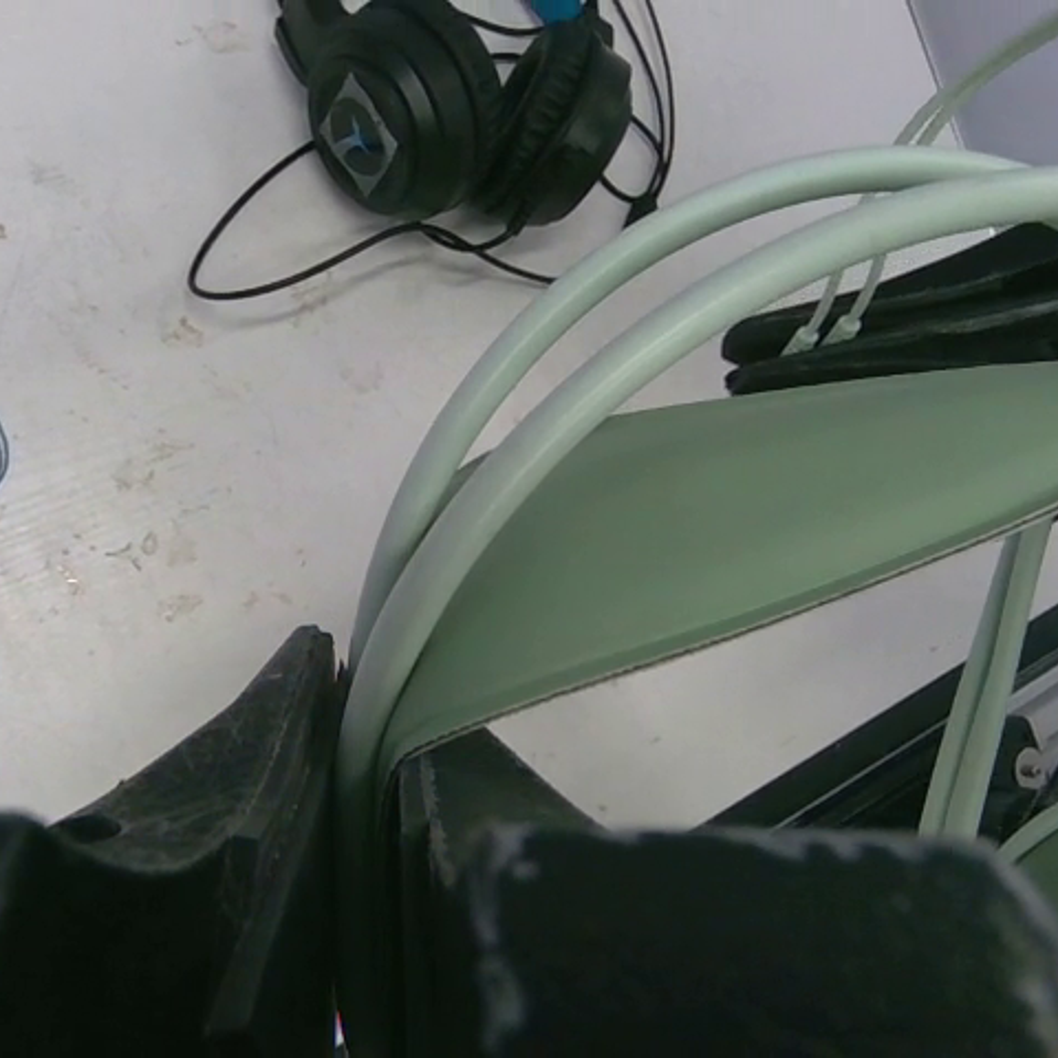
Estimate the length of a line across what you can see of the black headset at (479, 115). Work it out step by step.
Real span ≈ 15.6 cm
Edges: (310, 113), (630, 117)
Span in the image = √((630 - 310)² + (117 - 113)²) = 320 px
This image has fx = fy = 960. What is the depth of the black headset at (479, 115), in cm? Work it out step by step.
Depth = focal length × real span / span in the image = 960 × 15.6 / 320 = 46.8 cm
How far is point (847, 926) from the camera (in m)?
0.032
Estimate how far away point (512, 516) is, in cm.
11.6
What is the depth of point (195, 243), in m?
0.475
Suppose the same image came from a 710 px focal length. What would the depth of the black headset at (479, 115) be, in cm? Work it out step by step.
Depth = focal length × real span / span in the image = 710 × 15.6 / 320 = 34.6 cm
